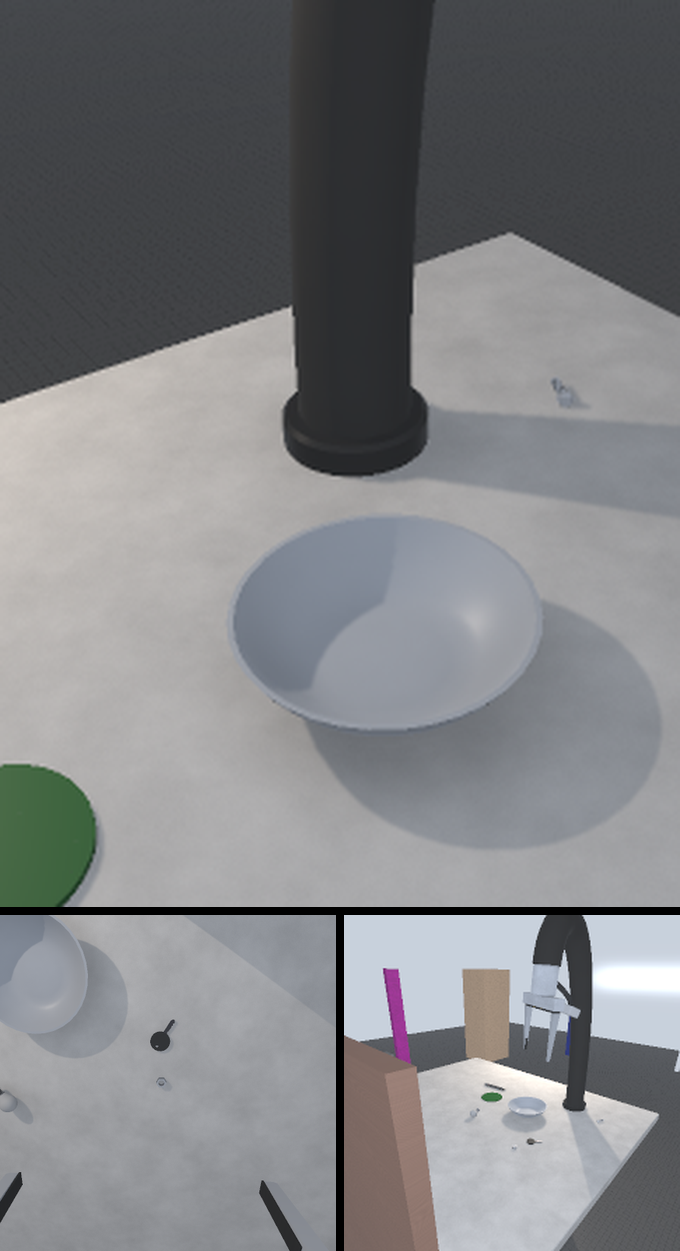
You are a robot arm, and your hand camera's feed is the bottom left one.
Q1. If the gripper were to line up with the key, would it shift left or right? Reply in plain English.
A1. It's right for the key.

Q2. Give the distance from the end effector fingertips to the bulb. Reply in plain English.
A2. Something like 34.6 centimetres.

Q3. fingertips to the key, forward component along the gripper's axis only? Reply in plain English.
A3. 27.2 centimetres in the pointing direction.

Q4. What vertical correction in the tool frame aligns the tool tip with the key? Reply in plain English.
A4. A correction of 0.7 centimetres up.

